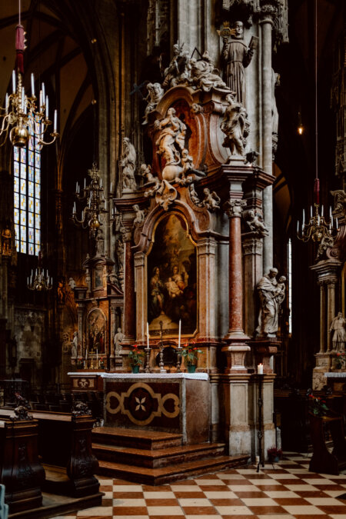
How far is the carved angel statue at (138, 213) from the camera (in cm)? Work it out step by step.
Endpoints: (137, 204), (138, 225)
Actual span ≈ 38.0 cm
Span in the image = √((138 - 137)² + (225 - 204)²) = 21 px
Focal length ≈ 630 px
Distance from the camera = focal length · actual span / span in the image = 630 · 38.0 / 21 = 1140.0 cm
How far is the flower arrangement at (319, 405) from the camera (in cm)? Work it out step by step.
Endpoints: (318, 396), (318, 416)
Actual span ≈ 27.4 cm
Span in the image = 416 - 396 = 20 px
Distance from the camera = focal length · actual span / span in the image = 630 · 27.4 / 20 = 863.1 cm
